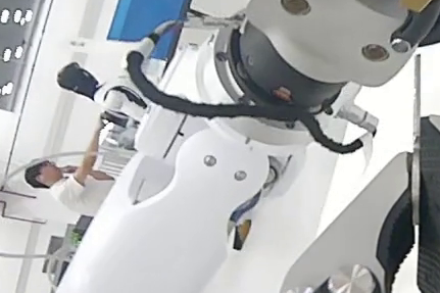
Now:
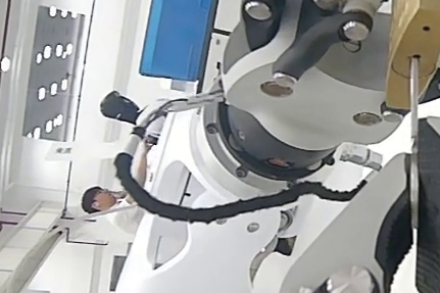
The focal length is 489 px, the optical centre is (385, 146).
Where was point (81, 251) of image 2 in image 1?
[16, 228]
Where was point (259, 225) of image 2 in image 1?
[247, 174]
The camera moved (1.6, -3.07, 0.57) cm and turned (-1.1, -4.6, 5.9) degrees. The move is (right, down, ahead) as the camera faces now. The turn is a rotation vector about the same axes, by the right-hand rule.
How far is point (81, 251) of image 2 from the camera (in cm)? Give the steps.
Match in image 1: (16, 228)
Lens distortion: too large to triangulate
Depth by eye ≈ 593.6 cm
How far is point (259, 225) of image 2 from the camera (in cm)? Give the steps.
Match in image 1: (247, 174)
Lens distortion: small
With the camera's turn undone = (247, 174) rotated by (1.1, 4.6, -5.9) degrees = (292, 176)
Shift in y = 176 - 225 = -49 px
Pixels from centre = 176 - 146 = 30 px
Depth = (focal length · move down - pixels from centre · move ahead) / shift = (489 · (-3.07) - 30 · 0.57) / (-49) = (-1501.23 - 17.1) / (-49) = -1518.33 / (-49) = 31.0 cm
